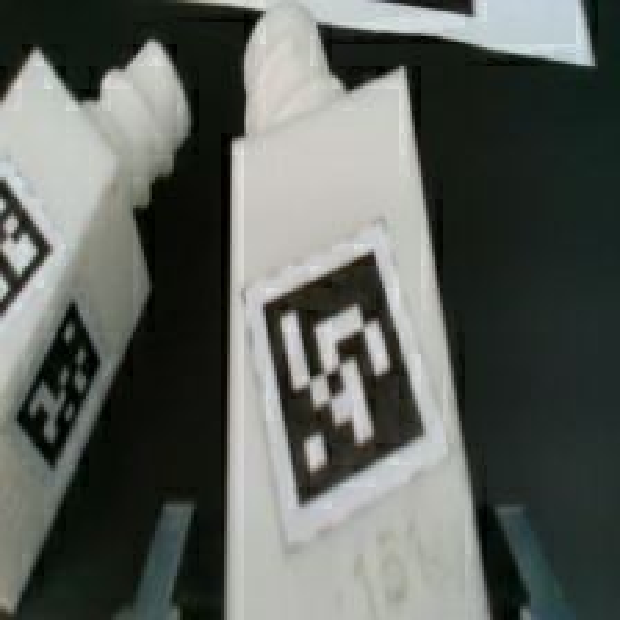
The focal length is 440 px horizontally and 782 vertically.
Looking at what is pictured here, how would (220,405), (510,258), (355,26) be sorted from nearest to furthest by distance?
(220,405) → (510,258) → (355,26)

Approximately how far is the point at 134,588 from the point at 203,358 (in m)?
0.041

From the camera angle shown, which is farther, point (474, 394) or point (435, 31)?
point (435, 31)

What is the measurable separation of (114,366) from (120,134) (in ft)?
0.129

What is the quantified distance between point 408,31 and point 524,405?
10.0 cm

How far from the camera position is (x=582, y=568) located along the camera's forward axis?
0.410 feet

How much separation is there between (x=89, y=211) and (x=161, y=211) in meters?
0.045

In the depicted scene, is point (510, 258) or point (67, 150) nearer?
point (67, 150)

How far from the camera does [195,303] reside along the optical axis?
14.4 centimetres

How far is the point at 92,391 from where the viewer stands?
0.126 m

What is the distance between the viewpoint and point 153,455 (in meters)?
0.129

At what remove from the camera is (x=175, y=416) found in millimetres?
132

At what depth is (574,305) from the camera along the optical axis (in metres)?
0.151

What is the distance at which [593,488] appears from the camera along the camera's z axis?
0.132 metres

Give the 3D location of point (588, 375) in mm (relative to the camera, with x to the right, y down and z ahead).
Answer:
(89, 13, 143)

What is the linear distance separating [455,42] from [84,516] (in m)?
0.170

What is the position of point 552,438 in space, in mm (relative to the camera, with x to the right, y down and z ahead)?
(74, 23, 136)

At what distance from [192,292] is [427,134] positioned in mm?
95

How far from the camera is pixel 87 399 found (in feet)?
0.407

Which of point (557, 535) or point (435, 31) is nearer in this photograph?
point (557, 535)

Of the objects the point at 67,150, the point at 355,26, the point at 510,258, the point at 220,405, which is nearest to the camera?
the point at 67,150

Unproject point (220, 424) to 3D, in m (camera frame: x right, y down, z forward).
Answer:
(-0.029, 0.020, 0.132)

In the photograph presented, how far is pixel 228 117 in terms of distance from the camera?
16.9cm
